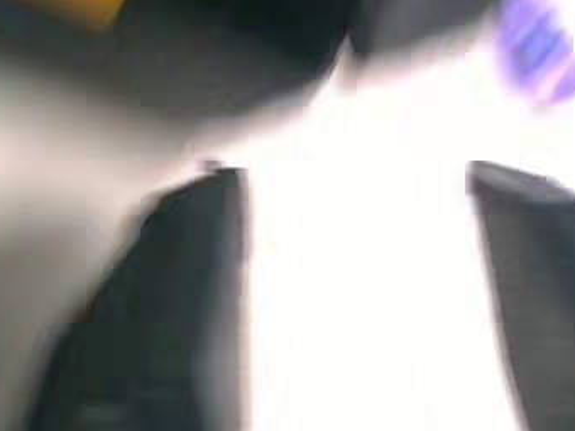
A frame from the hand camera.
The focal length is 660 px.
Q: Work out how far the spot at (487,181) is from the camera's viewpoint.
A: The z-distance from the camera to the spot at (487,181) is 3.5 in.
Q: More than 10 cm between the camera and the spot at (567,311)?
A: no
